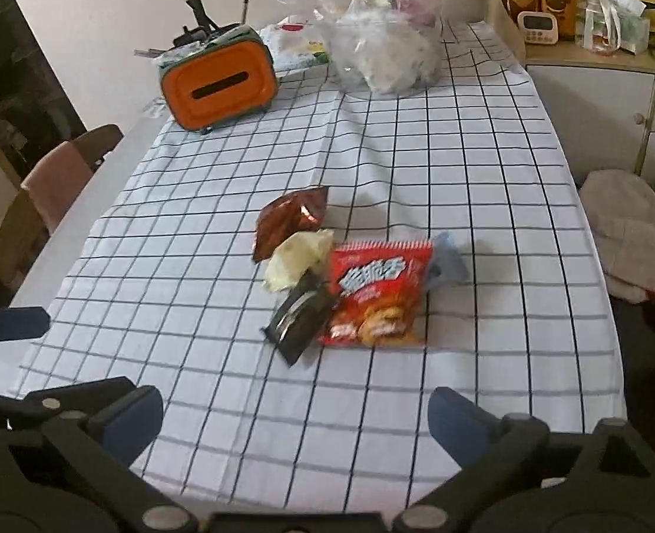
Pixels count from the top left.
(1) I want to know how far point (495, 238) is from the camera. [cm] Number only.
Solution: 44.4
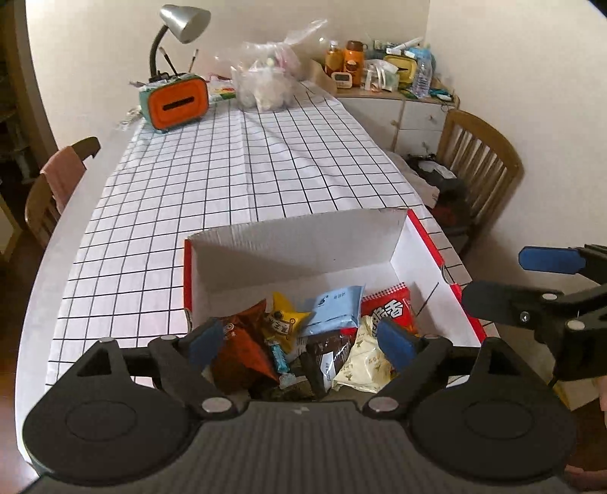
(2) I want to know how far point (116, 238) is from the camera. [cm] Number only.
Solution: 44.5
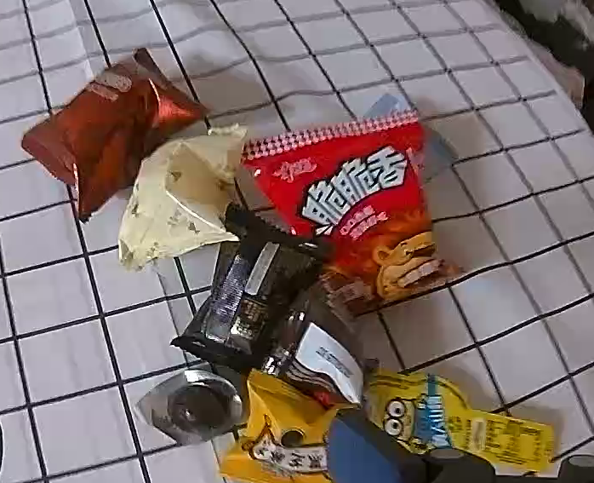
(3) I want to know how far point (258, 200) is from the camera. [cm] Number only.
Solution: 36.3
